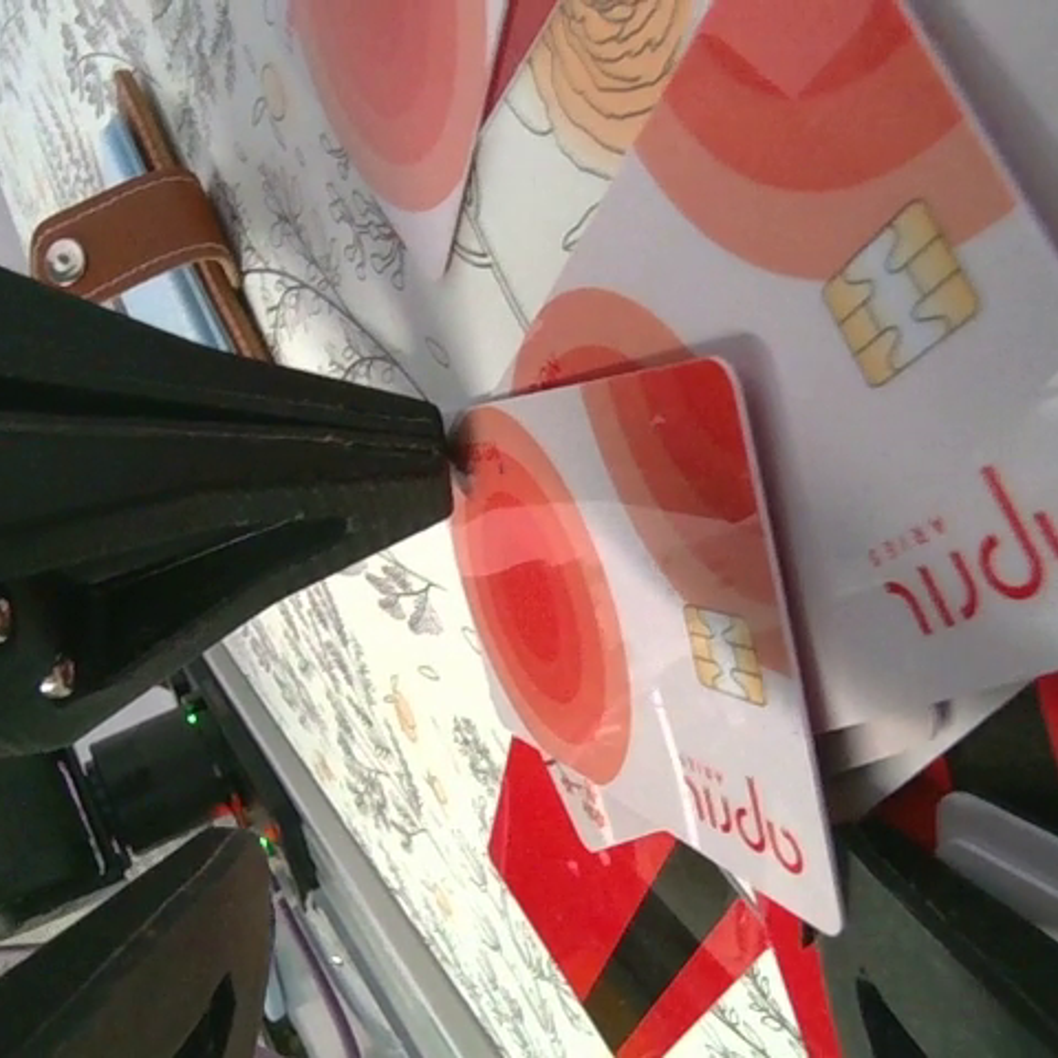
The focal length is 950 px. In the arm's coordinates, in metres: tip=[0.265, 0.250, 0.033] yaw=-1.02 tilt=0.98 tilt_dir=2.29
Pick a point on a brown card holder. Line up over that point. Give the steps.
Brown card holder: pixel (139, 230)
Where the gripper would land: (717, 781)
Offset right in the picture ≈ -0.161 m
Offset up in the picture ≈ 0.030 m
Picture right, in the arm's axes = (cos(yaw), sin(yaw)) = (cos(-1.02), sin(-1.02)) = (0.523, -0.852)
Picture up, in the arm's axes = (-sin(yaw), cos(yaw)) = (0.852, 0.523)
Move = offset right × picture right + offset up × picture up = -0.161 × (0.523, -0.852) + 0.030 × (0.852, 0.523) = (-0.059, 0.153) m
Target = tip + move = (0.265, 0.250) + (-0.059, 0.153) = (0.206, 0.403) m
Length of the move = √((-0.059)² + 0.153²) = 0.164 m
Lined up to begin with (within 0.02 m)? 0.164 ≥ 0.02, so no
